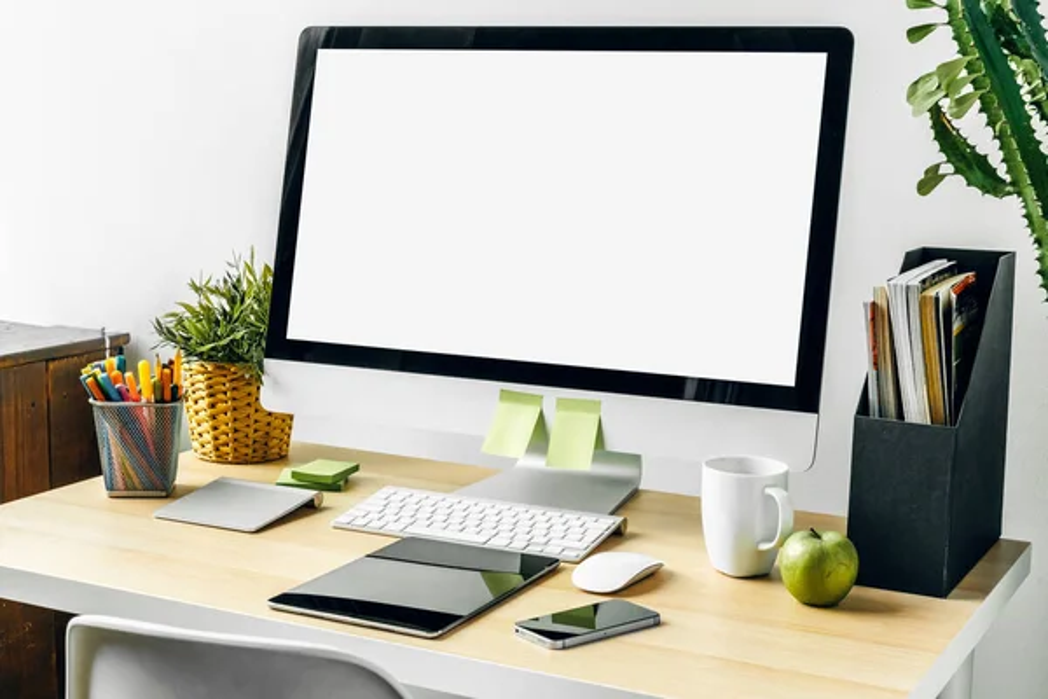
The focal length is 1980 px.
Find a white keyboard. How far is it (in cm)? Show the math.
Pixel: (479, 523)
Opposite edges: (336, 519), (622, 526)
Size in pixels = √((622 - 336)² + (526 - 519)²) = 286 px
Physical size ≈ 29.2 cm
Depth = focal length · physical size / size in pixels = 1980 · 29.2 / 286 = 202.2 cm
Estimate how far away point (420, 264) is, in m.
2.151
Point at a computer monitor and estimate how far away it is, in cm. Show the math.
Pixel: (561, 231)
Opposite edges: (278, 236), (834, 231)
Size in pixels = √((834 - 278)² + (236 - 231)²) = 556 px
Physical size ≈ 58.3 cm
Depth = focal length · physical size / size in pixels = 1980 · 58.3 / 556 = 207.6 cm
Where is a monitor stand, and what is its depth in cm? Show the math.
Pixel: (565, 483)
Opposite edges: (458, 491), (640, 479)
Size in pixels = √((640 - 458)² + (491 - 479)²) = 182 px
Physical size ≈ 19.8 cm
Depth = focal length · physical size / size in pixels = 1980 · 19.8 / 182 = 215.4 cm
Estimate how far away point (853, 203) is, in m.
2.208
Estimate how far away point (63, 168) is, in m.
2.762
